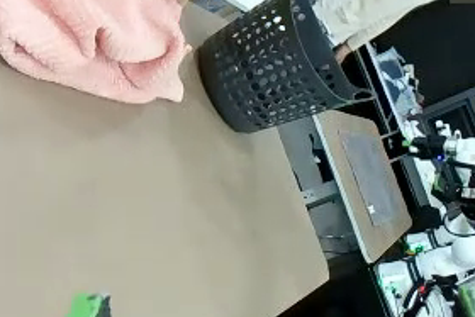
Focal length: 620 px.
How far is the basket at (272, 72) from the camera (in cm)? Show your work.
True span ≈ 20.5 cm
Edge pixels: (246, 13), (301, 118)
Span in the image = √((301 - 246)² + (118 - 13)²) = 119 px
Distance from the camera = focal length × true span / span in the image = 620 × 20.5 / 119 = 106.8 cm
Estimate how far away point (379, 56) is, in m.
4.518
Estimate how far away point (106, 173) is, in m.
0.682
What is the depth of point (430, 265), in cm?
215.3
